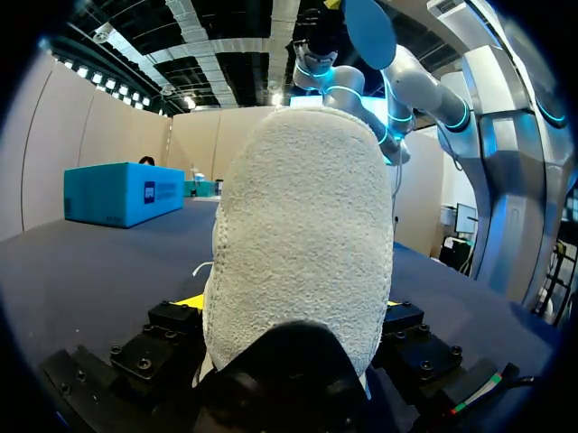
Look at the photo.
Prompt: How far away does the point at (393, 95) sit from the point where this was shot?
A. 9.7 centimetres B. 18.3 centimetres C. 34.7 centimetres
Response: C. 34.7 centimetres

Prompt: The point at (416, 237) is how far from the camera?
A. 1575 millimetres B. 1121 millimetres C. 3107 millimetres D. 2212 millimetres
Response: D. 2212 millimetres

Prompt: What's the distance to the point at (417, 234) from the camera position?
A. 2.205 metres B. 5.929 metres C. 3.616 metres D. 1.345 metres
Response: A. 2.205 metres

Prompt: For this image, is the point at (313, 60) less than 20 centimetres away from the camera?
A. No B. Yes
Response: A. No

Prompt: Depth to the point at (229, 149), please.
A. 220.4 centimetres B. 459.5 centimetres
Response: A. 220.4 centimetres

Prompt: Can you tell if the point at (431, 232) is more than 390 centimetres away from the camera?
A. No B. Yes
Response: A. No

